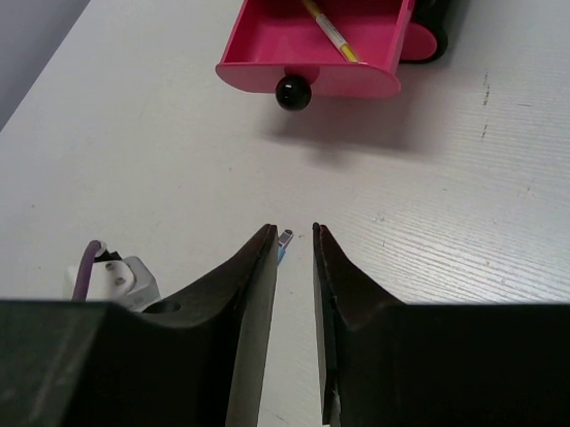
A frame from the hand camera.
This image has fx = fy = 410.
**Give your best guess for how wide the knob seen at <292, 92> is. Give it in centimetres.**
Close to 2.9 centimetres.

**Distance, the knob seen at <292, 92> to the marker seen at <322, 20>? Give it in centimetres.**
~8.8 centimetres

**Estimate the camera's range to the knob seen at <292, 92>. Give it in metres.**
Somewhere near 0.333 metres.

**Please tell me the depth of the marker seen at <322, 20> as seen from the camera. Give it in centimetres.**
It's 37.1 centimetres away.

